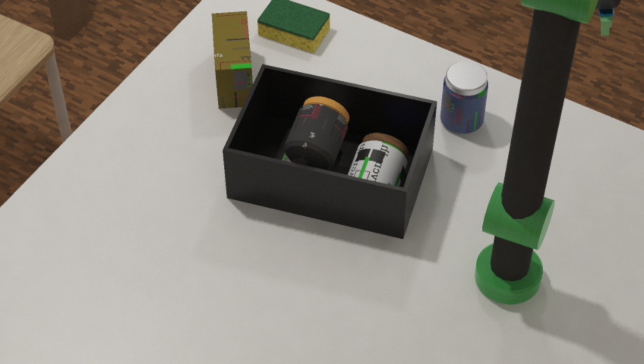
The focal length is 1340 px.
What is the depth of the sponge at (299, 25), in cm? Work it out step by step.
True span ≈ 12.2 cm
Edges: (262, 13), (325, 34)
Span in the image = sqrt((325 - 262)^2 + (34 - 13)^2) = 66 px
Depth = focal length * true span / span in the image = 1340 * 12.2 / 66 = 247.7 cm
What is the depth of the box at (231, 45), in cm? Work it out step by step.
True span ≈ 17.0 cm
Edges: (229, 12), (236, 107)
Span in the image = sqrt((236 - 229)^2 + (107 - 12)^2) = 95 px
Depth = focal length * true span / span in the image = 1340 * 17.0 / 95 = 239.8 cm
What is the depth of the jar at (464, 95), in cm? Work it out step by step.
True span ≈ 12.4 cm
Edges: (461, 133), (467, 61)
Span in the image = sqrt((467 - 461)^2 + (133 - 61)^2) = 72 px
Depth = focal length * true span / span in the image = 1340 * 12.4 / 72 = 230.8 cm
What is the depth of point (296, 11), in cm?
244.2
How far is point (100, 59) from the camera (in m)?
3.754
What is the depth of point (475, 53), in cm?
376.5
